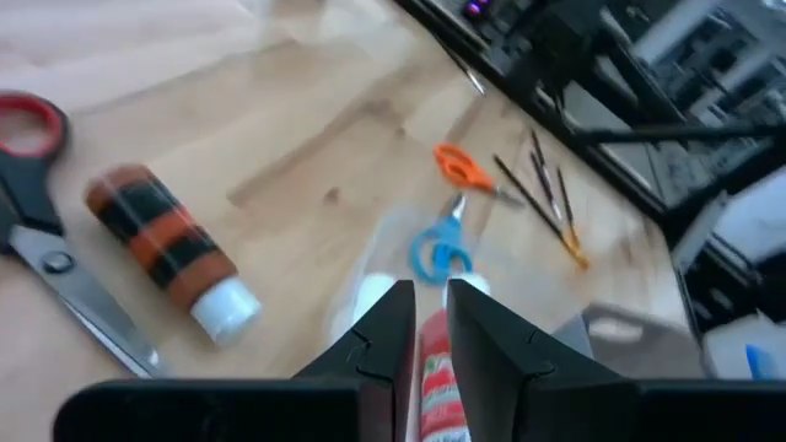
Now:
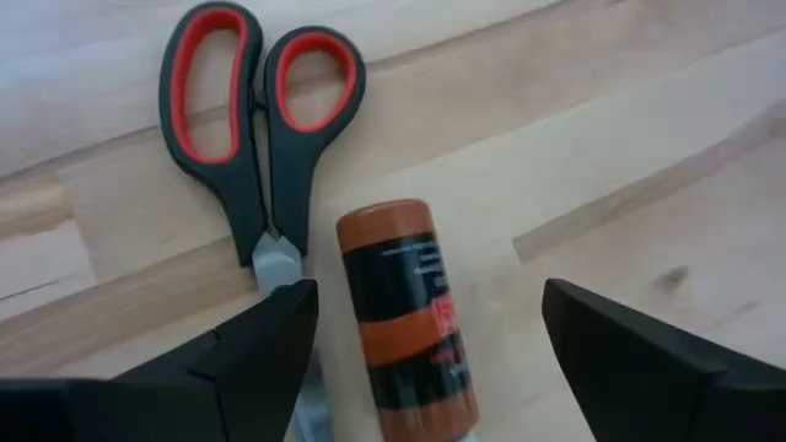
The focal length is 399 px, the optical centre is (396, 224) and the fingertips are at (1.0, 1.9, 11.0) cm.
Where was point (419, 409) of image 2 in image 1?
[188, 267]
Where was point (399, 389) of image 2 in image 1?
[171, 263]
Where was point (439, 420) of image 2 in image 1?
[203, 268]
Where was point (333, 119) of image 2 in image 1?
[48, 146]
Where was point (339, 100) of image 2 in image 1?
[50, 135]
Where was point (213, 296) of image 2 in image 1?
out of view
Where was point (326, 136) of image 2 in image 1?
[46, 157]
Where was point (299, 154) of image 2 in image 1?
[26, 170]
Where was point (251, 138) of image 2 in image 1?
out of view
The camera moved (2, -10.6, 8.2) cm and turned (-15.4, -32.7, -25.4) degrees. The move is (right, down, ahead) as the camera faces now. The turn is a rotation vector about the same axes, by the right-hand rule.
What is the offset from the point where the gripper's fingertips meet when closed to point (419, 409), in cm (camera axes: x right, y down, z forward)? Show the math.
Match in image 1: (188, 267)
Lens distortion: small
With the camera's turn undone = (188, 267) rotated by (15.4, 32.7, 25.4) degrees = (449, 123)
Shift in y = 123 - 409 = -286 px
Pixels from centre = 123 - 224 = -101 px
Depth = (focal length * move down - pixels from centre * move ahead) / shift = (399 * (-10.6) - (-101) * 8.2) / (-286) = (-4229.4 - (-828.2)) / (-286) = -3401.2 / (-286) = 11.9 cm
Right of the camera = (x - centre x) * depth / focal length = (419 - 396) * 11.9 / 399 = 0.7 cm
Down from the camera = (y - centre y) * depth / focal length = (409 - 224) * 11.9 / 399 = 5.5 cm
Offset = (right, down, depth) - fingertips = (0.7, 5.5, 11.9) - (1.0, 1.9, 11.0) = (-0.3, 3.6, 0.9) cm
Between the fingers? no
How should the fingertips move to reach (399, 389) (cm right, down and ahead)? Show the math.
Match in image 1: (171, 263)
Lens distortion: small
With the camera's turn undone = (171, 263) rotated by (15.4, 32.7, 25.4) degrees = (438, 114)
Shift in y = 114 - 389 = -275 px
Pixels from centre = 114 - 224 = -110 px
Depth = (focal length * move down - pixels from centre * move ahead) / shift = (399 * (-10.6) - (-110) * 8.2) / (-275) = (-4229.4 - (-902)) / (-275) = -3327.4 / (-275) = 12.1 cm
Right of the camera = (x - centre x) * depth / focal length = (399 - 396) * 12.1 / 399 = 0.1 cm
Down from the camera = (y - centre y) * depth / focal length = (389 - 224) * 12.1 / 399 = 5.0 cm
Offset = (right, down, depth) - fingertips = (0.1, 5.0, 12.1) - (1.0, 1.9, 11.0) = (-0.9, 3.1, 1.1) cm
Between the fingers? no
